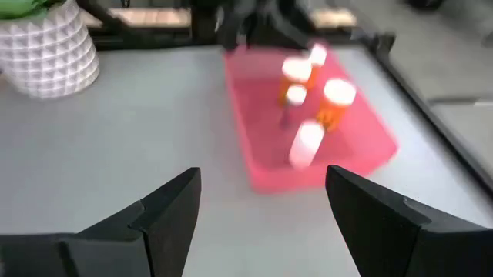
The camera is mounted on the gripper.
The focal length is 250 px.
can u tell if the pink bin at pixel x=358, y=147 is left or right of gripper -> right
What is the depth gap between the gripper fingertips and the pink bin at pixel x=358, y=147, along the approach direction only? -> about 245 mm
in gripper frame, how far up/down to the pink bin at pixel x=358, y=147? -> 89 mm down
